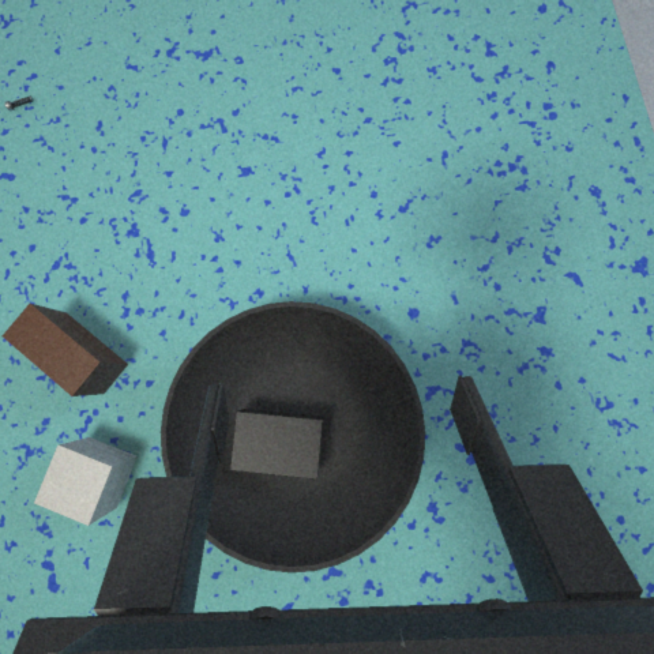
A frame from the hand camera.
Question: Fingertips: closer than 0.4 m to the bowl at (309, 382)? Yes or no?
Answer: Yes.

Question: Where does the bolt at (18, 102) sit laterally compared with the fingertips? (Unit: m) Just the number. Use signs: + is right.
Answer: -0.204

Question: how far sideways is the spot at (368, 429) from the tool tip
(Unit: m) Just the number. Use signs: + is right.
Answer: +0.030

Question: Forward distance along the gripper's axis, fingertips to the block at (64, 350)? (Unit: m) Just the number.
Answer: 0.106

